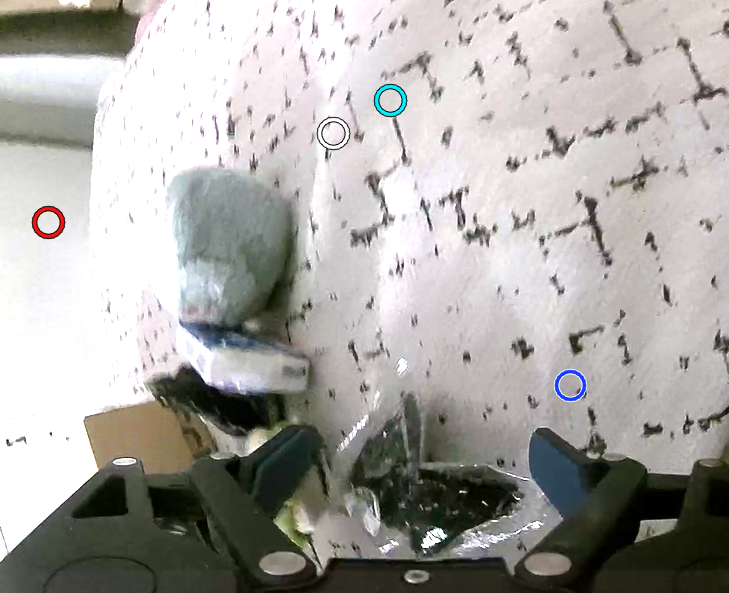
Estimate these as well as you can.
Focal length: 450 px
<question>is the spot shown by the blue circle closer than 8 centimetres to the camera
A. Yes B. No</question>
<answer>B.</answer>
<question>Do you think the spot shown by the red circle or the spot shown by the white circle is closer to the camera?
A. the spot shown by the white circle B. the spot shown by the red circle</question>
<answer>A.</answer>
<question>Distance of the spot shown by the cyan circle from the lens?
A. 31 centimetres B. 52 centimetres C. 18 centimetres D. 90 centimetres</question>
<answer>C.</answer>
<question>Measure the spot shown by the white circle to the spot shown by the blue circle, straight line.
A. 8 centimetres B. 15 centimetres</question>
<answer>B.</answer>
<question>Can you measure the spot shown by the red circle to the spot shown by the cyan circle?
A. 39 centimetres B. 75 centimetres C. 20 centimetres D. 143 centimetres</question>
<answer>D.</answer>
